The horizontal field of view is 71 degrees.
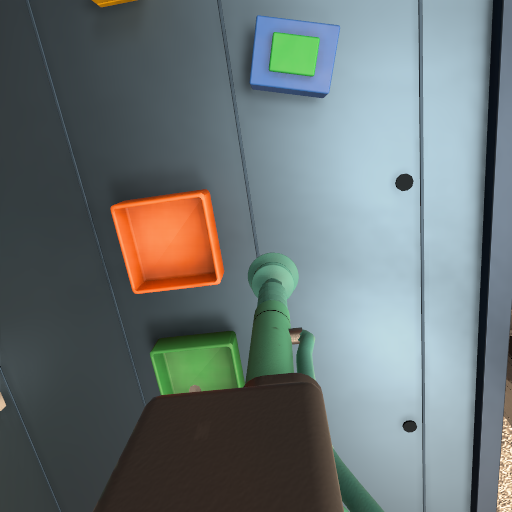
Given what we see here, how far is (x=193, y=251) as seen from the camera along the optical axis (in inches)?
17.50

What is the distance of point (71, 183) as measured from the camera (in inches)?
17.10

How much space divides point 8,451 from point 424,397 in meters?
0.648

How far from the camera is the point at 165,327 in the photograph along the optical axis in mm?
489

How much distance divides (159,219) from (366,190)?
0.819ft

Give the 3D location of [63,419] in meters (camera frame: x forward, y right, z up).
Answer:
(0.548, -0.295, -0.251)

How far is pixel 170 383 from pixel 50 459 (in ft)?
0.871

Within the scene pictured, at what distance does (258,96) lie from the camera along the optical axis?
394 millimetres

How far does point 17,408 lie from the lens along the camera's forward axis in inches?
21.36

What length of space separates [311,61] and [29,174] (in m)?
0.352

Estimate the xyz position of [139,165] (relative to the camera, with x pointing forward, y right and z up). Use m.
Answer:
(0.423, -0.138, 0.107)

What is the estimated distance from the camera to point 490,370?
46.3 centimetres

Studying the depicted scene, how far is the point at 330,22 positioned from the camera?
369mm

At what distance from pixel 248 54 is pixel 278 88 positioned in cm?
6.1

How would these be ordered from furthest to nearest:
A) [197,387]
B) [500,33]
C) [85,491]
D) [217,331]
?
[85,491], [217,331], [500,33], [197,387]

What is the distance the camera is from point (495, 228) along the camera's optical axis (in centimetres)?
40.7

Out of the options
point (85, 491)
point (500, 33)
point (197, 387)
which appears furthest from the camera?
point (85, 491)

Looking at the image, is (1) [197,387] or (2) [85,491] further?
(2) [85,491]

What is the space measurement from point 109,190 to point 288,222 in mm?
221

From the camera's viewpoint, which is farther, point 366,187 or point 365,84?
point 366,187

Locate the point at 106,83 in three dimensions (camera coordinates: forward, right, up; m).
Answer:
(0.398, -0.167, 0.192)

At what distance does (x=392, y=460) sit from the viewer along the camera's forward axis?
1.770 ft

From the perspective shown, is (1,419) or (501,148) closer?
(501,148)
